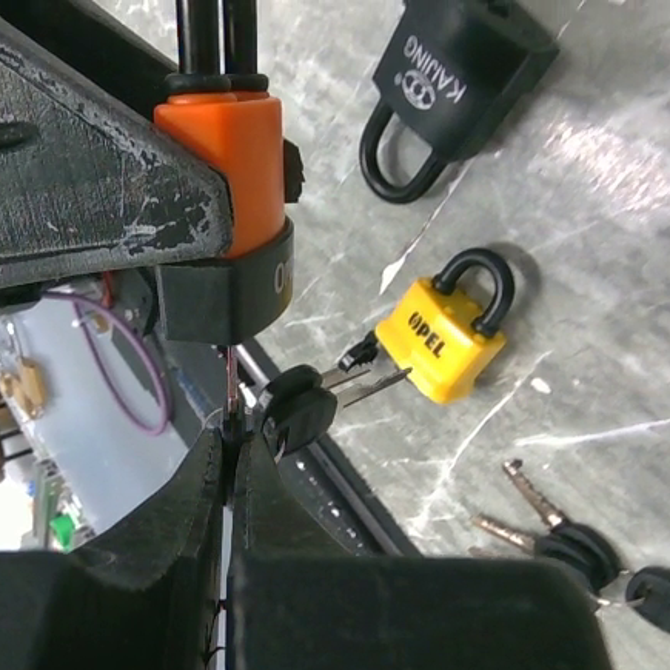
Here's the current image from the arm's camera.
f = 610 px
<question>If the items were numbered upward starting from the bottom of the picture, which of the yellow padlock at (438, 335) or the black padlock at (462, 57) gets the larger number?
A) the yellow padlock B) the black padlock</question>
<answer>B) the black padlock</answer>
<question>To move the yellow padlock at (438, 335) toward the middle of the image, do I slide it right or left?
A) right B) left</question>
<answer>B) left</answer>
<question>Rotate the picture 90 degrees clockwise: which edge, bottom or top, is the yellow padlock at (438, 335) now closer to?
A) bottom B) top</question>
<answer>A) bottom</answer>
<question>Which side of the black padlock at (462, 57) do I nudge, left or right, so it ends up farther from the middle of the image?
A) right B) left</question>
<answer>B) left</answer>
